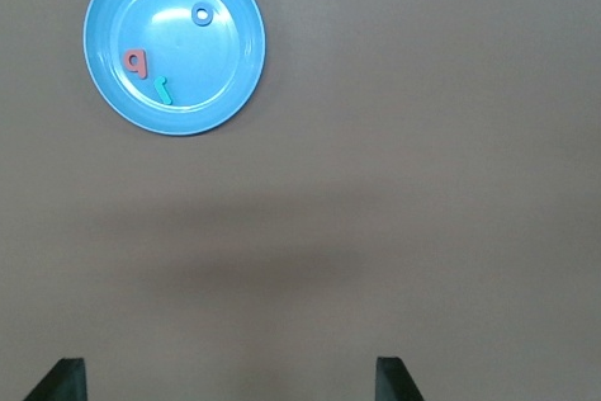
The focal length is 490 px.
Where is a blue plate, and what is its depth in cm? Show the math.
Location: (222, 62)
Edge pixels: (84, 41), (265, 41)
Span in the image = 265 - 84 = 181 px
Physical span: about 19.8 cm
Depth = focal length * physical span / span in the image = 490 * 19.8 / 181 = 53.6 cm
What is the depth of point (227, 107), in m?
0.559
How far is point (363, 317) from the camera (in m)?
0.638
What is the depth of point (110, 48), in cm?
54.7
